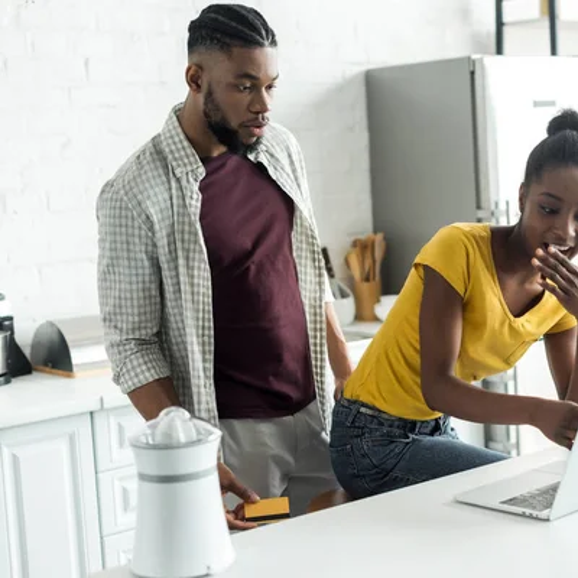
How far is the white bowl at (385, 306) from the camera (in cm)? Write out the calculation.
Endpoints: (395, 294), (380, 322)
Physical size ≈ 11.0 cm
Size in the image = √((395 − 380)² + (322 − 294)²) = 32 px
Focal length ≈ 1180 px
Depth = focal length × physical size / size in the image = 1180 × 11.0 / 32 = 405.6 cm
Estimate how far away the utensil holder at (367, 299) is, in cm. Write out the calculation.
Endpoints: (366, 281), (366, 322)
Physical size ≈ 14.7 cm
Size in the image = 322 − 281 = 41 px
Depth = focal length × physical size / size in the image = 1180 × 14.7 / 41 = 423.1 cm
